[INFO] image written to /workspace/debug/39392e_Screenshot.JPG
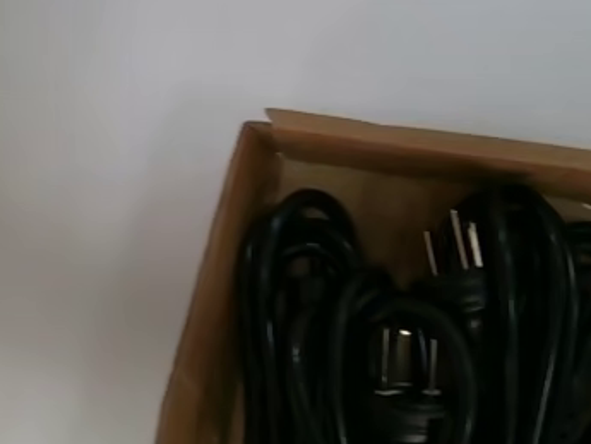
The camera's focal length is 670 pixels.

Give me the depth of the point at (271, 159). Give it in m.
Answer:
0.256 metres.
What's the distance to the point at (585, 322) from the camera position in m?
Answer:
0.233 metres.
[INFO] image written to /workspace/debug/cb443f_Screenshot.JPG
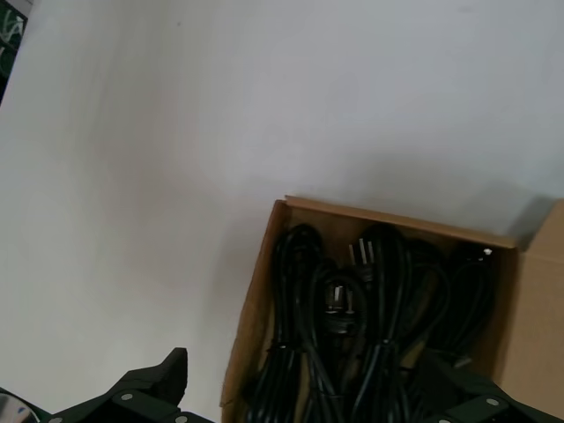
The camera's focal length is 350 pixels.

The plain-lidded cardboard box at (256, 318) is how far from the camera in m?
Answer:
0.303 metres.
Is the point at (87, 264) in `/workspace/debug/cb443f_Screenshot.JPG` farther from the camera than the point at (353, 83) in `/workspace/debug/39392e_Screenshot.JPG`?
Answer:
Yes.
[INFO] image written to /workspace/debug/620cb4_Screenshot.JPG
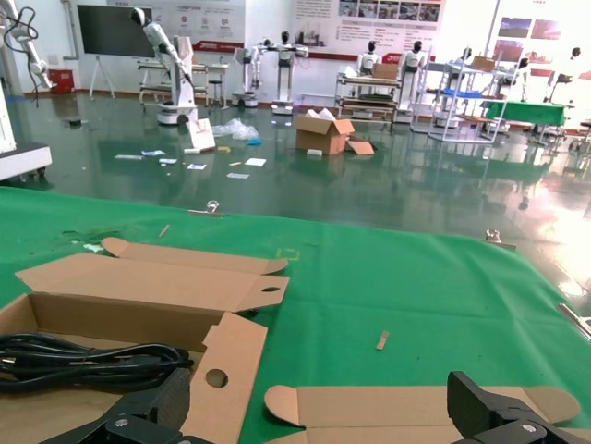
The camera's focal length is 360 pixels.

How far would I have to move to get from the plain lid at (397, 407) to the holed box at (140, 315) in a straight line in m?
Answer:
0.292 metres.
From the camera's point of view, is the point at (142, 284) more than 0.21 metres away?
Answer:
Yes.
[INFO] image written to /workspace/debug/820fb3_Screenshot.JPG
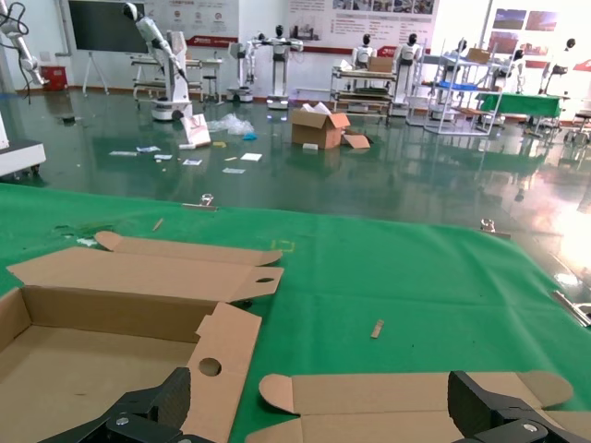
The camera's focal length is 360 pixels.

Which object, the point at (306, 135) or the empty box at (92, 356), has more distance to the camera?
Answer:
The point at (306, 135).
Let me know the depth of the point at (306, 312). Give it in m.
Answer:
0.470 metres.
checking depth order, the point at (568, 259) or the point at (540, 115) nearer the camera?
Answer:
The point at (568, 259).
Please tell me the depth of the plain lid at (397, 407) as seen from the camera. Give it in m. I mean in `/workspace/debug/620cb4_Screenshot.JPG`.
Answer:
0.362 metres.
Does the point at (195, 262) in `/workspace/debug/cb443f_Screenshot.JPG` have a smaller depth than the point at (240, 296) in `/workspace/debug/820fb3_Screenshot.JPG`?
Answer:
Yes.
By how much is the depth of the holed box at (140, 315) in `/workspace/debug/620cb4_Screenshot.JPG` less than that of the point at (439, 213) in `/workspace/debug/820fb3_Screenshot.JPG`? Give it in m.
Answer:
2.128 metres.
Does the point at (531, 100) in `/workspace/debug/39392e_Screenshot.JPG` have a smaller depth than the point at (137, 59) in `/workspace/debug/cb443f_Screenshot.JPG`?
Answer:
Yes.
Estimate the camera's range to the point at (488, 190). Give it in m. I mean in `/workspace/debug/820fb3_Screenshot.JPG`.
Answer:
2.998 metres.
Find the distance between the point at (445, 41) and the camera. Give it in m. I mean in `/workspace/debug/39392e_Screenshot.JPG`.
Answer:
0.269 metres.
